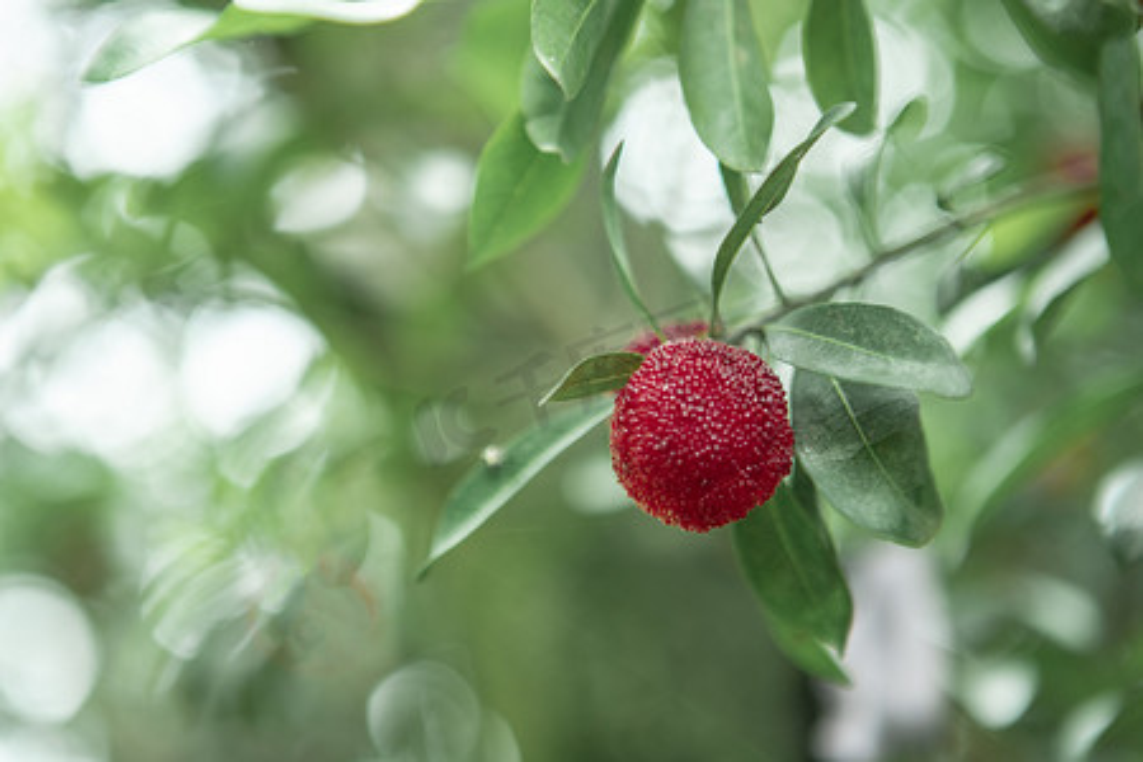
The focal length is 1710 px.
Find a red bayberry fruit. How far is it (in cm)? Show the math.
Position in the image: (702, 433)
Endpoints: (681, 527), (717, 341)
Apparent span = sqrt((717 - 681)^2 + (527 - 341)^2) = 189 px
Real span ≈ 2.3 cm
Distance = focal length * real span / apparent span = 1710 * 2.3 / 189 = 20.8 cm
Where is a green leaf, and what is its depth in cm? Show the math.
Position in the image: (765, 204)
Endpoints: (712, 326), (842, 105)
Apparent span = sqrt((842 - 712)^2 + (326 - 105)^2) = 256 px
Real span ≈ 3.1 cm
Distance = focal length * real span / apparent span = 1710 * 3.1 / 256 = 20.7 cm
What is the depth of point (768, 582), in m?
0.24
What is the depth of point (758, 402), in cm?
21.1
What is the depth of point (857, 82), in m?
0.25
